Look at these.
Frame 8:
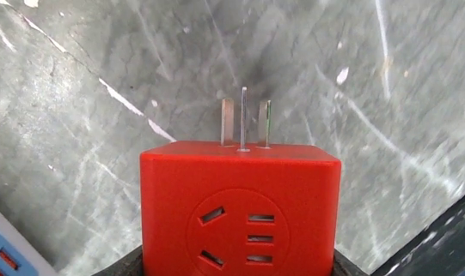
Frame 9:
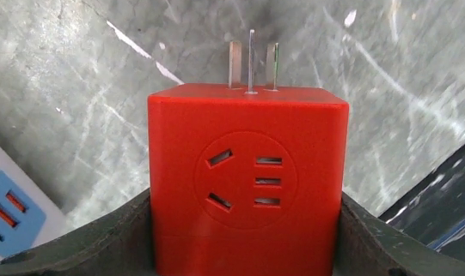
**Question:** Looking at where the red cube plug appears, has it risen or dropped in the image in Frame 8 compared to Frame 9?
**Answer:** Dropped.

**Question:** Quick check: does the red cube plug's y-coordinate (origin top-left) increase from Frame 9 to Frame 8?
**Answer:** Yes.

